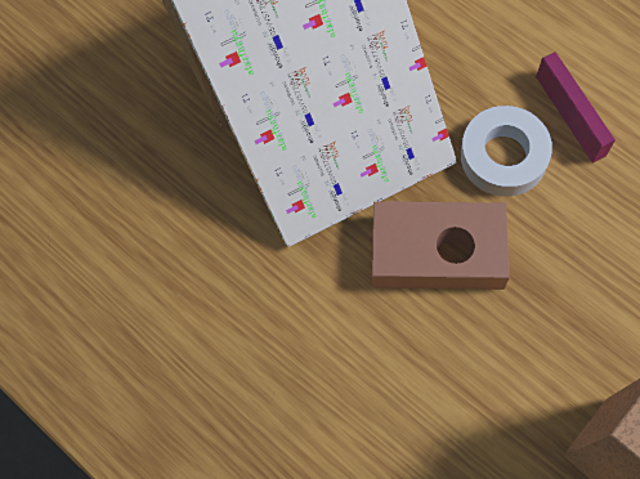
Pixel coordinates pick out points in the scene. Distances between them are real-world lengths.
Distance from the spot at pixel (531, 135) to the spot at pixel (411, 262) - 12.9 centimetres
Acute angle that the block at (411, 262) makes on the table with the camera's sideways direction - 2 degrees
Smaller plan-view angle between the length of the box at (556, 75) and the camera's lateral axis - 65 degrees
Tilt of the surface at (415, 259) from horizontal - 0 degrees
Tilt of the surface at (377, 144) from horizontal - 51 degrees
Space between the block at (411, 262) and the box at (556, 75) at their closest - 7.9 centimetres
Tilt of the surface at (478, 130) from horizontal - 1 degree
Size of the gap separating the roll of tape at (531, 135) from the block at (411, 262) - 1.6 centimetres
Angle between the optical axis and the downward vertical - 19 degrees
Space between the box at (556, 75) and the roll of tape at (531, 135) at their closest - 2.2 centimetres
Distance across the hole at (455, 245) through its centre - 2.6 centimetres
